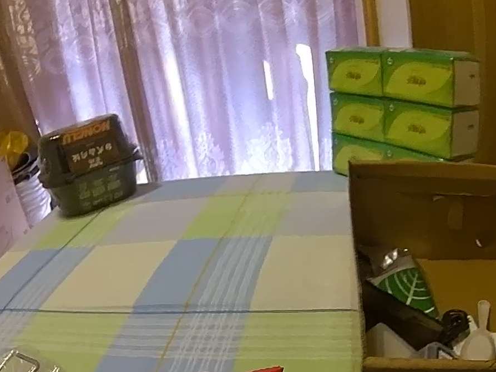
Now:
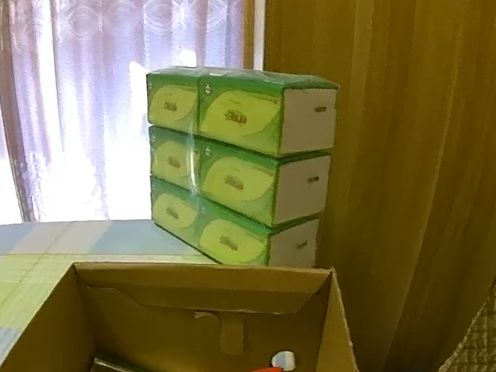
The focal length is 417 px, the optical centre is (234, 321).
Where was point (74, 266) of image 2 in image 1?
[349, 163]
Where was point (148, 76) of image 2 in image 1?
[326, 55]
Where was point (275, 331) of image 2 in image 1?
[482, 211]
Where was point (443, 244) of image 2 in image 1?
out of view
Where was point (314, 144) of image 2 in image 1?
[471, 101]
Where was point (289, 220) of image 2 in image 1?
[459, 155]
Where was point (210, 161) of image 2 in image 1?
[394, 114]
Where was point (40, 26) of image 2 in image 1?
[158, 25]
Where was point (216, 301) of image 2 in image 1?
[447, 187]
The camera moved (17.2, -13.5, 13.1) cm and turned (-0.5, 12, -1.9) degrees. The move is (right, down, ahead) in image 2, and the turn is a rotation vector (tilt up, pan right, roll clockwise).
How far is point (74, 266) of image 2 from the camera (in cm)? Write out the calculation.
Match in image 1: (349, 163)
Lens distortion: too large to triangulate
Depth: about 31.7 cm
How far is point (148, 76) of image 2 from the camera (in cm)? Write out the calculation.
Match in image 1: (326, 55)
Lens distortion: too large to triangulate
Depth: about 49.8 cm
